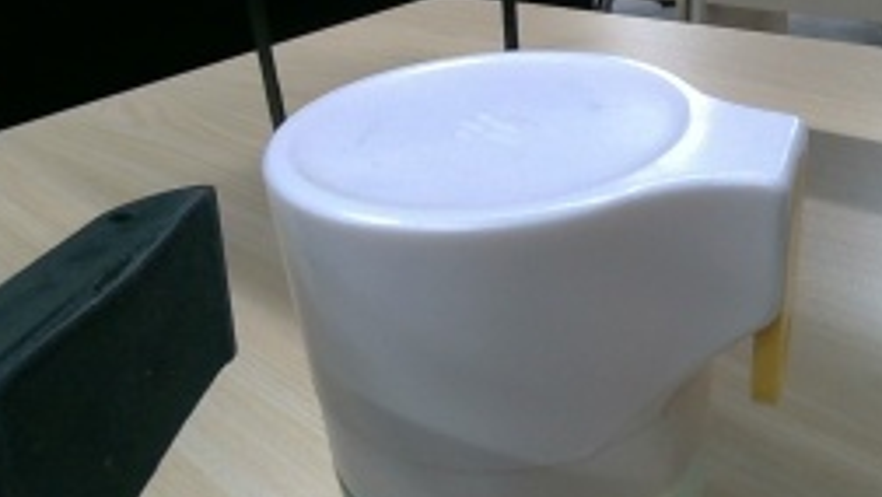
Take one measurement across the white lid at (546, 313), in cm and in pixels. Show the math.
Real size ≈ 5.9 cm
Edge pixels: (299, 313), (778, 313)
Size in pixels = 778 - 299 = 479 px
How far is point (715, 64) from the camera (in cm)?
58.2
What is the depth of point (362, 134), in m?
0.10
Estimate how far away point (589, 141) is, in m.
0.09
